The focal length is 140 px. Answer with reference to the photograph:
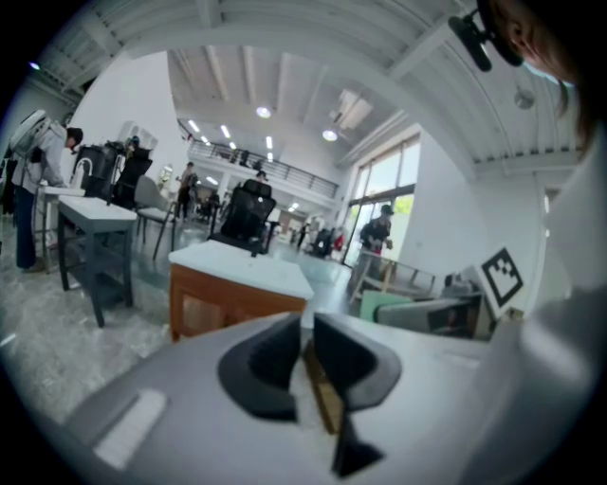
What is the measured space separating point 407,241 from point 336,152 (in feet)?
18.69

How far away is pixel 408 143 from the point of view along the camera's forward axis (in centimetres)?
313.1

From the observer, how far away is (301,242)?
598.8cm

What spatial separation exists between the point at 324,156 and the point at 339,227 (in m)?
3.68

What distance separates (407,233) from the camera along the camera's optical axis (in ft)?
8.36

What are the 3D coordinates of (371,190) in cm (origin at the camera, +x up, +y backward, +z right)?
(184.1, -461.2, 233.3)

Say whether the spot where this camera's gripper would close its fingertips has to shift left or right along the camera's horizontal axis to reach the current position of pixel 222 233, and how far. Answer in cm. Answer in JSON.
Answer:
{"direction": "left", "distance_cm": 86.7}

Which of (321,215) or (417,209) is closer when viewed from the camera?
(417,209)

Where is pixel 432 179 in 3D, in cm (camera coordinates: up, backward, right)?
(126.1, -213.2, 253.1)

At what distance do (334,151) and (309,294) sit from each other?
7.38m

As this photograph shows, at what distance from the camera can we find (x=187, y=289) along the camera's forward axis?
0.46 m

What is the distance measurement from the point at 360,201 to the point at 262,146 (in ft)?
16.44

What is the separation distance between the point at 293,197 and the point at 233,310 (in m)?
6.37

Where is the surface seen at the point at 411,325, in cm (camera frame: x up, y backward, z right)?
(-8.0, -10.8, 10.3)

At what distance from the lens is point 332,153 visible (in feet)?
20.25

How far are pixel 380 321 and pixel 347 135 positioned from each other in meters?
6.66

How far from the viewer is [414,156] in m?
2.92

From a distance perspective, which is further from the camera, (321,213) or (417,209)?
(321,213)

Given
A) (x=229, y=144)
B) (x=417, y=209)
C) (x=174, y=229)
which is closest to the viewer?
(x=174, y=229)

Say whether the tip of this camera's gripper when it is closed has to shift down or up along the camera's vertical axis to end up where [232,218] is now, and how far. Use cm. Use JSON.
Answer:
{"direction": "up", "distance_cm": 31.9}

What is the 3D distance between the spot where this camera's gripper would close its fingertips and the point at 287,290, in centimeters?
46.9

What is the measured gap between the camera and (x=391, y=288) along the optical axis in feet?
4.44

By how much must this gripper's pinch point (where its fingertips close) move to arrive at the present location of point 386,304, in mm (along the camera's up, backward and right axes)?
(-15, -29, 82)

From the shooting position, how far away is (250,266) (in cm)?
65.9

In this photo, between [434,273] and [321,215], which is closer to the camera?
[434,273]

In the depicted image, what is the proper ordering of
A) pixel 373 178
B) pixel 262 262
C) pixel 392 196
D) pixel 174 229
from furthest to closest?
pixel 373 178
pixel 392 196
pixel 174 229
pixel 262 262

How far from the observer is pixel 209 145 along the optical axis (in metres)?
5.05
